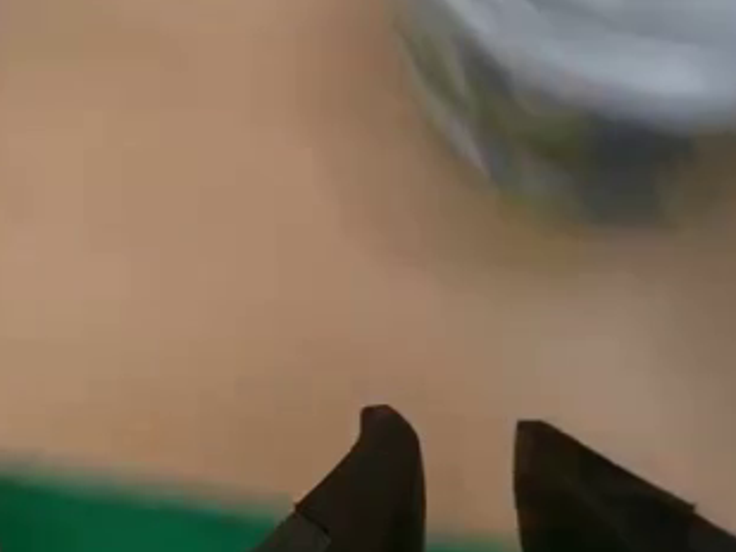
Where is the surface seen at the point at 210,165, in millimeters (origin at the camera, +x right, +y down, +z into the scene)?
(-33, -23, 167)

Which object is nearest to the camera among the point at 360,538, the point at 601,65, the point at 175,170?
the point at 360,538

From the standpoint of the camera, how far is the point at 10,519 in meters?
0.324

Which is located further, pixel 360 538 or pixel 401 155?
pixel 401 155

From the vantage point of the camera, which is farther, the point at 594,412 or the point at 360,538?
the point at 594,412

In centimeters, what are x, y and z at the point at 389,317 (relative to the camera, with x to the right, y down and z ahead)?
(0.4, 0.8, 15.6)

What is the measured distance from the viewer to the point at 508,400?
148mm

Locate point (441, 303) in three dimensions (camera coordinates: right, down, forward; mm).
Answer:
(15, 6, 154)

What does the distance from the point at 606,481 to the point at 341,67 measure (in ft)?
0.369

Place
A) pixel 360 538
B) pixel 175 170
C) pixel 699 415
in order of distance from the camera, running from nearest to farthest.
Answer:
pixel 360 538
pixel 699 415
pixel 175 170

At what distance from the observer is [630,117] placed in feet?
0.304

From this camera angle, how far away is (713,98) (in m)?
0.090

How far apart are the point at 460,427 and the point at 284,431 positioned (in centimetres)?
3.5

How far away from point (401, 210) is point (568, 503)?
9.0cm

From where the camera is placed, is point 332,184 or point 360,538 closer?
point 360,538

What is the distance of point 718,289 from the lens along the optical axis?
14.7 cm

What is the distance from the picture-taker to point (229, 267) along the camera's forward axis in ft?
0.534

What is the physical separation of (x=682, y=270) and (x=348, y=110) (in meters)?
0.075

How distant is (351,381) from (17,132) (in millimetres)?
93

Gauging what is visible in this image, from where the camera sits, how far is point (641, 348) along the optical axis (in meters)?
0.146

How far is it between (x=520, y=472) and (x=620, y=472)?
1.4 centimetres

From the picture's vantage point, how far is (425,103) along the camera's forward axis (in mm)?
159

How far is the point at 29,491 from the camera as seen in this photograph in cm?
32.6
